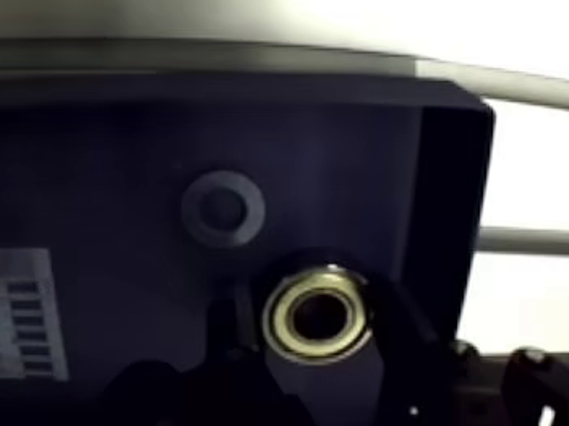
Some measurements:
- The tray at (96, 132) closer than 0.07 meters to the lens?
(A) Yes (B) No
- B
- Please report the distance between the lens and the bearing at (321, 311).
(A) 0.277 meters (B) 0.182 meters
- B
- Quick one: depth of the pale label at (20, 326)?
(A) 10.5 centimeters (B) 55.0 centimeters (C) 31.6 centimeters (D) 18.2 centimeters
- D
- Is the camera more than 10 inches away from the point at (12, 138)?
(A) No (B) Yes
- A
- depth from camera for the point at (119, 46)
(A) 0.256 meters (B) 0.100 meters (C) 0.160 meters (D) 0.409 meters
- C
